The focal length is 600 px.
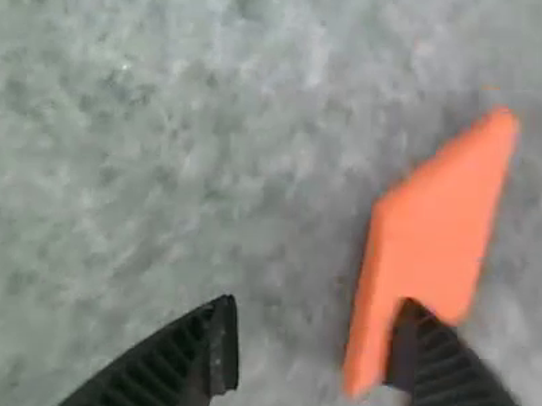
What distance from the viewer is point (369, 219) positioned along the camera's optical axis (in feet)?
0.47

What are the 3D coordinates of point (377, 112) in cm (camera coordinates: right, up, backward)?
(2.3, 2.0, -13.3)

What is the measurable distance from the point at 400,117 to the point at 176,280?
63 mm

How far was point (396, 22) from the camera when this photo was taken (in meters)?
0.13

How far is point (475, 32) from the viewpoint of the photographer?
13.0 centimetres

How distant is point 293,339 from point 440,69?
7.3cm

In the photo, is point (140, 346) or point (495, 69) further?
point (495, 69)

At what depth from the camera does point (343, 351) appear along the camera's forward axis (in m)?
0.15

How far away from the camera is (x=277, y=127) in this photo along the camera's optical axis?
0.13 meters

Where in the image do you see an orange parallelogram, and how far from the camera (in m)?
(432, 246), 0.137 m

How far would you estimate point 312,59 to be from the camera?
0.13 metres

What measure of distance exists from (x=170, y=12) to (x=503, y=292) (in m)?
0.11

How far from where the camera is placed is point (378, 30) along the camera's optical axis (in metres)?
0.13

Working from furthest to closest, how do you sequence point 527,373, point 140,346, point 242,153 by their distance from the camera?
point 527,373
point 242,153
point 140,346

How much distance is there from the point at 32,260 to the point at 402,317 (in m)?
0.08

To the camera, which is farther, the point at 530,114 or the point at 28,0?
the point at 530,114

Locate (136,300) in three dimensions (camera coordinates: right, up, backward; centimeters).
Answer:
(-3.1, -2.3, -14.1)

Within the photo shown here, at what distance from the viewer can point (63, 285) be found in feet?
0.45
